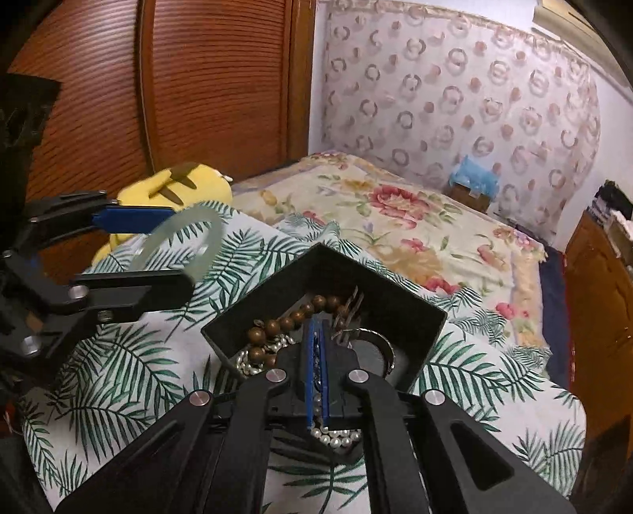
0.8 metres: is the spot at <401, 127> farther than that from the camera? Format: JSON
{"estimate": true}
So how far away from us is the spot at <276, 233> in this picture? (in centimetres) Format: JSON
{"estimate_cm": 32}
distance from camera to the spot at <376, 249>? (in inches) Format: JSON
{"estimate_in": 29}
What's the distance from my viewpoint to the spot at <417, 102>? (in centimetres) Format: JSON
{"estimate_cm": 146}
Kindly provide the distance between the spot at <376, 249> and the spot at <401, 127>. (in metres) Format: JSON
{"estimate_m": 1.43}
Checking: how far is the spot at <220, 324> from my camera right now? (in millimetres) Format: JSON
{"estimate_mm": 158}
